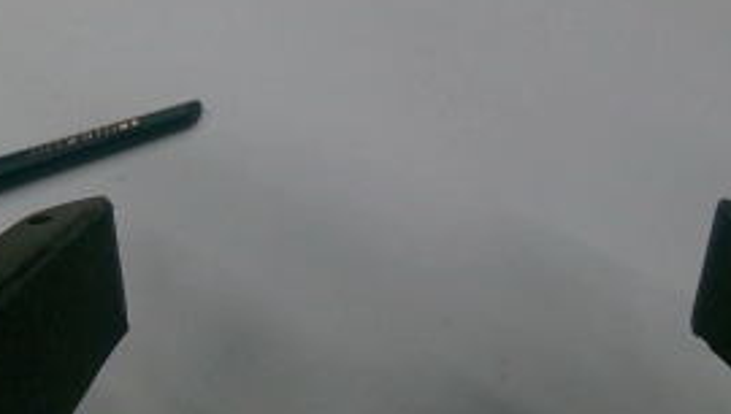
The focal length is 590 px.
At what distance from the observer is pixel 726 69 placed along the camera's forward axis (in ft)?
0.606

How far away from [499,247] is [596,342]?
0.030m

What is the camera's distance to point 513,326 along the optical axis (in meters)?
0.129

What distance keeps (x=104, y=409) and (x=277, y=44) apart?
101 millimetres

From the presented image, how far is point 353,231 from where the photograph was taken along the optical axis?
0.443ft

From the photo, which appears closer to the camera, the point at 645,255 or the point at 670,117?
the point at 645,255

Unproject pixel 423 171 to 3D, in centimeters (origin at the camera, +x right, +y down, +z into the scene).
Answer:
(1.4, -0.9, 14.6)

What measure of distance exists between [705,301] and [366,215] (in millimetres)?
72

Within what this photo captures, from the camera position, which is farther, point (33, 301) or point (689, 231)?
point (689, 231)

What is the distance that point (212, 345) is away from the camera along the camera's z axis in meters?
0.117

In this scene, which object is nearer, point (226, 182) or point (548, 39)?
point (226, 182)

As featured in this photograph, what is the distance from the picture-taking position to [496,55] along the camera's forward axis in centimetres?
17.2

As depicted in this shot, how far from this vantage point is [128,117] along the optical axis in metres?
0.141

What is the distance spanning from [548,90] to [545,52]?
0.015 meters

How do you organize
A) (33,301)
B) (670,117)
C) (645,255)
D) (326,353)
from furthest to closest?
(670,117) > (645,255) > (326,353) > (33,301)

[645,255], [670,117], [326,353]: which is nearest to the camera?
[326,353]

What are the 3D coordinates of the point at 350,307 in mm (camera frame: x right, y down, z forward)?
(-3, 21, 126)

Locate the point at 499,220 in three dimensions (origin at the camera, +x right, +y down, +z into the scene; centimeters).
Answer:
(3.2, 0.3, 14.3)

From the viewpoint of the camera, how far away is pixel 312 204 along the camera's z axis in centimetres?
13.7

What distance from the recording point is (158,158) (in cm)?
13.7

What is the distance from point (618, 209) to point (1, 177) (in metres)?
0.144

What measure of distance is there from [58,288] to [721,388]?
0.133 metres

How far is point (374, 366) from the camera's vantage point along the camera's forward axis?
12.0 centimetres
